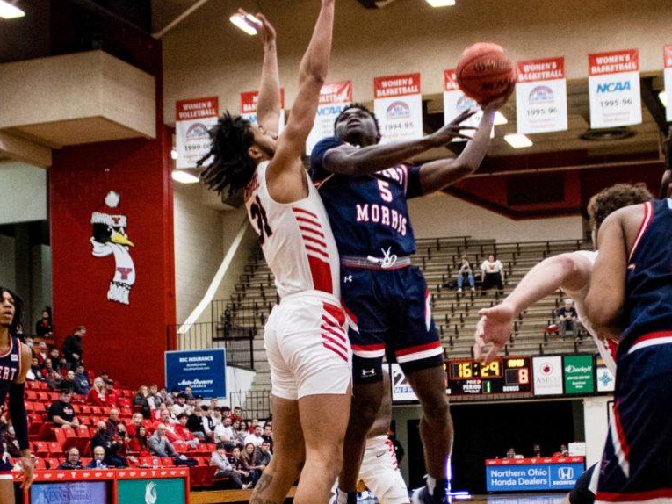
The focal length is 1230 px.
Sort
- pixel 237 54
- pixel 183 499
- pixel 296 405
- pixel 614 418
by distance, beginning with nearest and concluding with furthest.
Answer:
pixel 614 418, pixel 296 405, pixel 183 499, pixel 237 54

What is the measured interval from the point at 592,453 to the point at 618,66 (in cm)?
808

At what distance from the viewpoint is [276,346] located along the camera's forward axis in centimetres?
487

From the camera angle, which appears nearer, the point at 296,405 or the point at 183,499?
the point at 296,405

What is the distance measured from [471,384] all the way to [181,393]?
5.80 meters

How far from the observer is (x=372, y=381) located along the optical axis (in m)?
5.38

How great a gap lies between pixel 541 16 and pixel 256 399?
10.5 m

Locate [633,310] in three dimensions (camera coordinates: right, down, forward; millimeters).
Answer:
(802, 157, 3293)

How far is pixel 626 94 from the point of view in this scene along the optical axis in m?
21.2

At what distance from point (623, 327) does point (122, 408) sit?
19784 millimetres

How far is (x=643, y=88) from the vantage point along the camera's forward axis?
954 inches

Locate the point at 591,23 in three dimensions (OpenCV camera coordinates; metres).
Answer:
(4.64, -4.15, 22.34)

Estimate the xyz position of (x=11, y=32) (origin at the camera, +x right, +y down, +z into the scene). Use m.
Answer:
(-6.36, -4.30, 24.49)

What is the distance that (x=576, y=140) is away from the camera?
2961 cm

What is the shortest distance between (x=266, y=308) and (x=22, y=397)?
21.9m

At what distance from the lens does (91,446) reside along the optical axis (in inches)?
688

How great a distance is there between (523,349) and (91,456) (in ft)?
39.0

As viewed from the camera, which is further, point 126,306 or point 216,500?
point 126,306

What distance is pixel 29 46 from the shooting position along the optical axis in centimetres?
2475

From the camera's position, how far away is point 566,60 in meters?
22.4

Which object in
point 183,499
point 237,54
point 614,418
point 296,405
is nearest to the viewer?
point 614,418

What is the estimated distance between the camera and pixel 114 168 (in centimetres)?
2568

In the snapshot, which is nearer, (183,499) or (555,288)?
(555,288)
